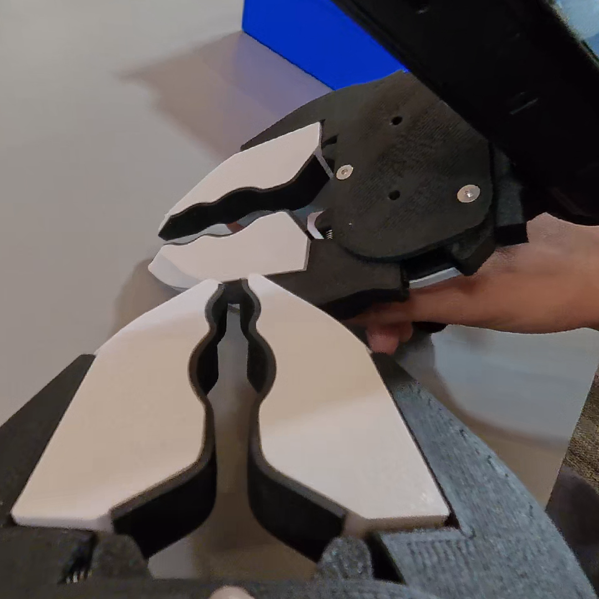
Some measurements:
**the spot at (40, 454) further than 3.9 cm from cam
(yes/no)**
Yes

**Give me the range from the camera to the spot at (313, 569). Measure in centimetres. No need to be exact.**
16 cm

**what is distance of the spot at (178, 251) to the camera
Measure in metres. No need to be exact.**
0.19 m

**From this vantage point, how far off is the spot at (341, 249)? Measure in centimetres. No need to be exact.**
15 cm

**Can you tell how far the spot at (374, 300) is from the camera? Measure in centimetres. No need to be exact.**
14 cm

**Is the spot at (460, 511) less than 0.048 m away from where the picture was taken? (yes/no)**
No

